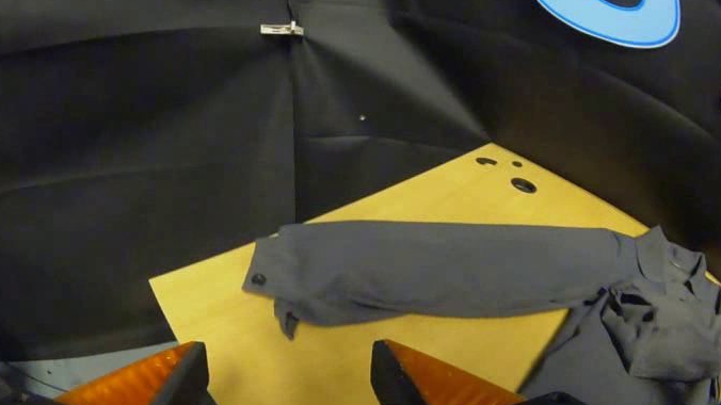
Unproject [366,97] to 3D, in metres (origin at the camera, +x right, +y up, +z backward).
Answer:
(0.020, 0.271, -0.749)

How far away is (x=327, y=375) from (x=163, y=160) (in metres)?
0.60

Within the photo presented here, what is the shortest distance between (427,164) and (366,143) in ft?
0.54

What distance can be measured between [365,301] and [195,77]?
561 mm

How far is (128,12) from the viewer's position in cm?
41.2

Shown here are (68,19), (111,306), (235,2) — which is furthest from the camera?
(111,306)

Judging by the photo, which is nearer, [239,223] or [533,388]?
[533,388]

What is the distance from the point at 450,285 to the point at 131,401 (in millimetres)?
337

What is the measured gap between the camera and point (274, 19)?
1.946ft

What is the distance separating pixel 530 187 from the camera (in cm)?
61.4

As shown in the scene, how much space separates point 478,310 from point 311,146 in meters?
0.59

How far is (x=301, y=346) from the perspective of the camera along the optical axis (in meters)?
0.28

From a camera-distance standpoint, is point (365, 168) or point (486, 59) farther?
point (365, 168)

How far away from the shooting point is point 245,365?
0.26 metres

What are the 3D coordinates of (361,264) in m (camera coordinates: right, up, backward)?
(0.002, -0.076, -0.361)

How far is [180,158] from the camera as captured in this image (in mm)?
646

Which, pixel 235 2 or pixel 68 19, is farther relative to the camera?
pixel 235 2

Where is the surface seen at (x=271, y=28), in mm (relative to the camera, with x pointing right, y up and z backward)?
(-165, 405, -595)

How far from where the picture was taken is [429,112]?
2.480 feet

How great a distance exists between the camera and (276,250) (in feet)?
1.14

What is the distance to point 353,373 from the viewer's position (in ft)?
0.87

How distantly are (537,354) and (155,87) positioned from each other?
75.8cm

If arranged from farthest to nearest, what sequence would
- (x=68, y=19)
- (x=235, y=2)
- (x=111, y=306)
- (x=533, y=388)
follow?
(x=111, y=306) > (x=235, y=2) > (x=68, y=19) > (x=533, y=388)
